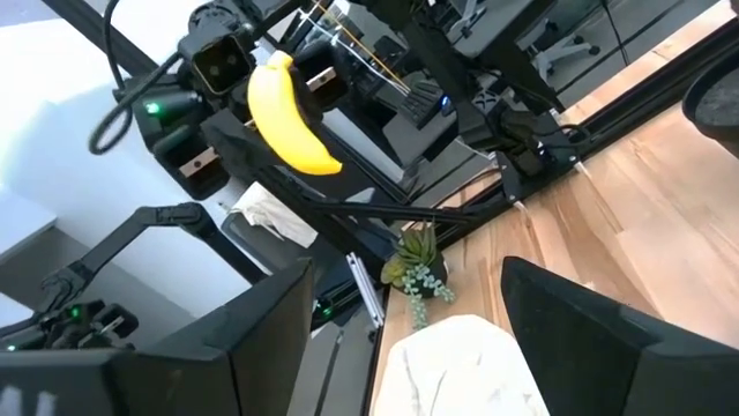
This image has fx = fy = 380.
proximity winner the spot at (402, 364) vs the spot at (558, 371) = spot at (558, 371)
proximity winner the spot at (639, 23) vs the spot at (163, 244) = spot at (639, 23)
estimated depth of the spot at (602, 61) (metres) = 2.38
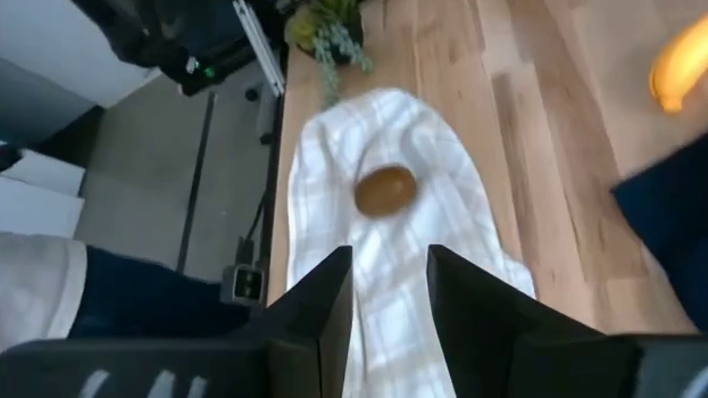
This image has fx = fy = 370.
proximity winner the spot at (11, 119) vs the spot at (654, 88) = spot at (654, 88)
proximity winner the spot at (518, 268) vs the spot at (384, 215) = spot at (518, 268)
estimated depth of the spot at (613, 290) (metres) = 0.28
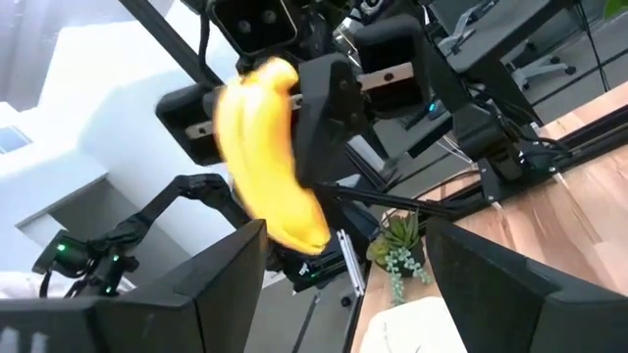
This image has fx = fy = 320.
proximity winner the spot at (252, 165) vs the spot at (476, 327) = spot at (476, 327)
proximity winner the spot at (420, 116) vs the spot at (523, 276) = spot at (523, 276)
estimated depth of the spot at (611, 38) (metres) = 2.37
